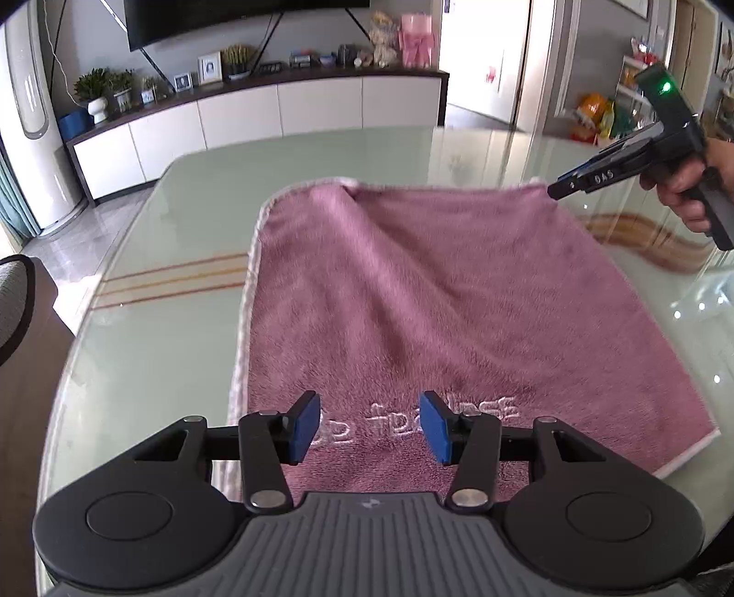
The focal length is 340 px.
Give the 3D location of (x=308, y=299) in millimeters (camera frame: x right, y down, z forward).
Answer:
(-43, -11, 243)

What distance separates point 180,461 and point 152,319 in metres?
0.22

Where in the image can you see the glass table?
[152, 349]

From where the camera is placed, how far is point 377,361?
0.20 m

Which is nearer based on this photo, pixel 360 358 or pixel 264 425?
pixel 264 425

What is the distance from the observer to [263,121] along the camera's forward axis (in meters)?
1.46

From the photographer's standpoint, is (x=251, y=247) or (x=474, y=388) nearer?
(x=474, y=388)

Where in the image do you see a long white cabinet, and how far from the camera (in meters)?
(275, 109), 1.430 meters

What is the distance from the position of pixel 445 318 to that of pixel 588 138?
251.0cm

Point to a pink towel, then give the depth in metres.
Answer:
(435,284), 0.252 metres

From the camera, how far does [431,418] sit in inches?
4.51

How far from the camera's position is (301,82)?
4.423ft

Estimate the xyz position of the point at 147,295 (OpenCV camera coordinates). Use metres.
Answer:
(-0.197, -0.017, 0.260)

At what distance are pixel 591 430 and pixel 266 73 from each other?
6.302 ft

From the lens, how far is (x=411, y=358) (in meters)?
0.21

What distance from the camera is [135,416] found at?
183mm

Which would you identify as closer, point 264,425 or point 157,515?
point 157,515

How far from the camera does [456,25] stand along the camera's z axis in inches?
77.15

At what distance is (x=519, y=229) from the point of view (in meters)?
0.31

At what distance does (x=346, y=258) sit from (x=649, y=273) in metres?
0.32
